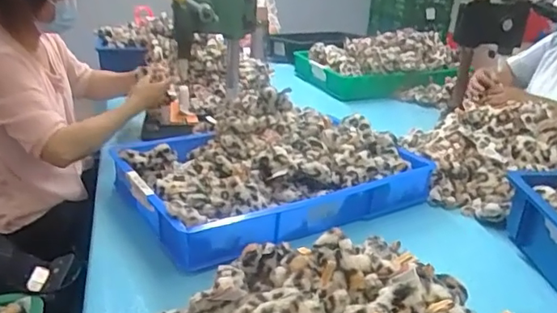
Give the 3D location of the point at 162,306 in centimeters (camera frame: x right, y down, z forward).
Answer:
(-15.9, 20.5, 70.2)

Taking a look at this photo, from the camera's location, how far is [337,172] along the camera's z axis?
100.6 centimetres

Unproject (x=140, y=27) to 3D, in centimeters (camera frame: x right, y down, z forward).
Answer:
(-52.7, -48.7, 200.7)

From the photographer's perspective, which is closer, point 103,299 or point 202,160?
point 103,299

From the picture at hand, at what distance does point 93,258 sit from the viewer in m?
0.85

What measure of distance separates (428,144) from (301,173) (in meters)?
0.41

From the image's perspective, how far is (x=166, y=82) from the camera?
134.6cm

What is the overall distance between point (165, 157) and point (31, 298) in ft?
1.16

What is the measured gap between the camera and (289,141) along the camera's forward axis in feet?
3.67

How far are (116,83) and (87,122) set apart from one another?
370 millimetres

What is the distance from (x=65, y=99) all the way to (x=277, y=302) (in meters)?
1.00

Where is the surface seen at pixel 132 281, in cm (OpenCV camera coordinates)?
(-22.2, 19.1, 78.5)

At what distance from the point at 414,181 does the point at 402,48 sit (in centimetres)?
93.7

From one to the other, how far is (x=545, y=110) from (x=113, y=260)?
105.6 centimetres

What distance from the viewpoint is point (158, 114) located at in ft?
4.52

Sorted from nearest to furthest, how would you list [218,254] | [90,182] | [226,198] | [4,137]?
[218,254], [226,198], [4,137], [90,182]

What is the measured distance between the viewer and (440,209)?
1.05 m

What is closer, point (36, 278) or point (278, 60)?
point (36, 278)

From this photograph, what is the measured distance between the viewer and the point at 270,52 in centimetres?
230.9

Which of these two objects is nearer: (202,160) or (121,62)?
(202,160)

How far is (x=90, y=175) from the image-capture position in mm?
1435

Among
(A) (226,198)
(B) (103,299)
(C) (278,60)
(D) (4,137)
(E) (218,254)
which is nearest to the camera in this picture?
(B) (103,299)

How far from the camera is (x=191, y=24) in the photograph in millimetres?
1266
